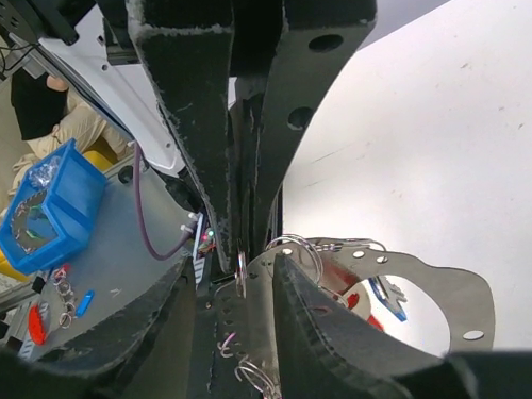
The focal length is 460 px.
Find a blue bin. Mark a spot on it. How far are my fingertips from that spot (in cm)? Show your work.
Where the fingertips would meet: pixel (233, 264), depth ≈ 14.9 cm
Blue bin: pixel (69, 208), depth ≈ 86.5 cm
Ahead = object depth - fingertip depth = 86.5 - 14.9 = 71.6 cm
Right of the fingertips ≈ -31.6 cm
Down from the fingertips ≈ -2.0 cm
Distance = √(ahead² + right² + down²) = √(71.6² + (-31.6)² + (-2.0)²) = 78.3 cm
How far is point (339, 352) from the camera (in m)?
0.073
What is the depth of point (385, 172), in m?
0.517
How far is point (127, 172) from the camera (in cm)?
93.8
